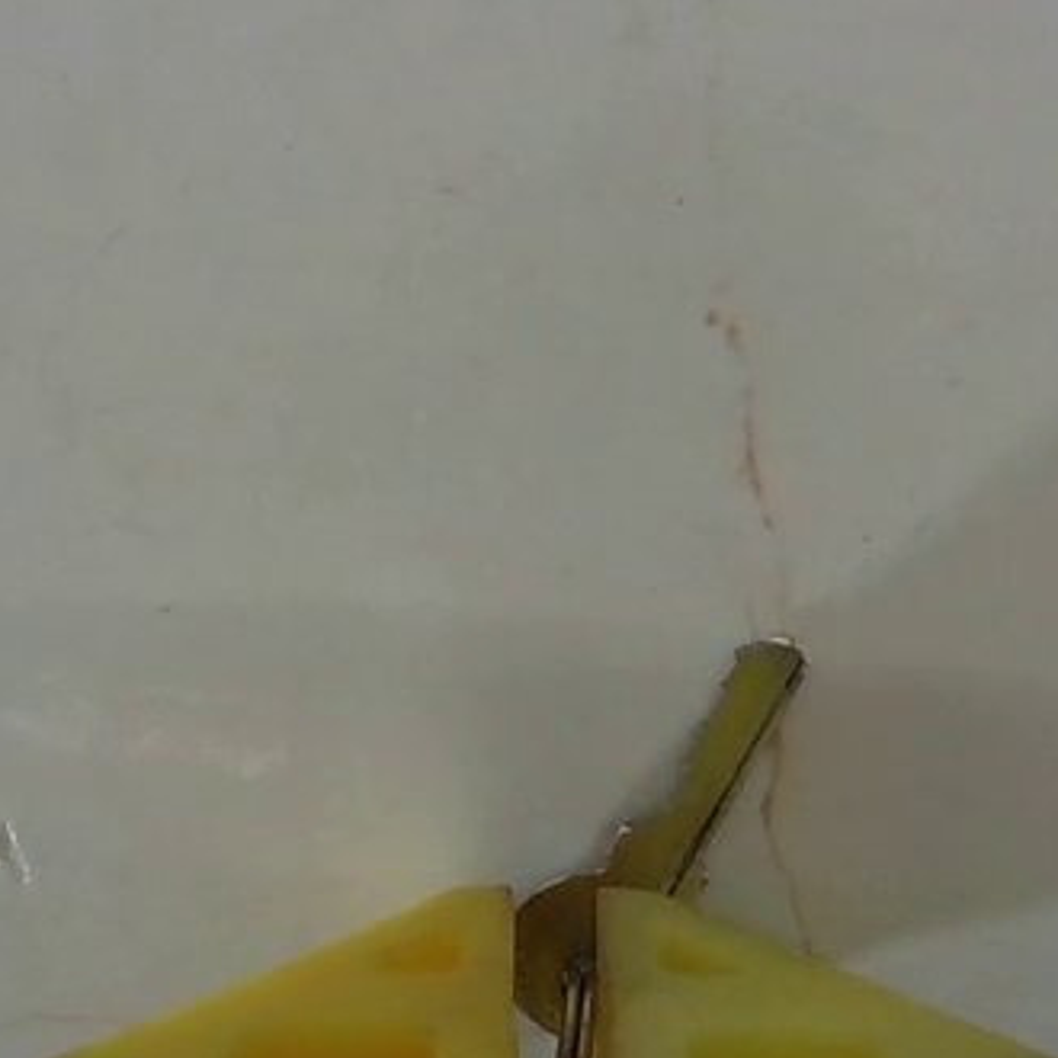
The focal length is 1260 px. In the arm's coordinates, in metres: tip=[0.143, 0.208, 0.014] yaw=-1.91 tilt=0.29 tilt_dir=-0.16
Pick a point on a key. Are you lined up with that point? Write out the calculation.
Key: pixel (658, 854)
Going straight down, the gripper lands at: (567, 951)
Error right in the image ≈ 0.006 m
Error up in the image ≈ 0.009 m
Image right, in the arm's axes = (cos(yaw), sin(yaw)) = (cos(-1.91), sin(-1.91)) = (-0.333, -0.943)
Image up, in the arm's axes = (-sin(yaw), cos(yaw)) = (0.943, -0.333)
Move = error right * image right + error up * image up = 0.006 * (-0.333, -0.943) + 0.009 * (0.943, -0.333) = (0.006, -0.009) m
Goal = tip + move = (0.143, 0.208) + (0.006, -0.009) = (0.149, 0.199) m
Length of the move = sqrt(0.006^2 + (-0.009)^2) = 0.011 m
Lined up (within 0.02 m)? 0.011 < 0.02, so yes
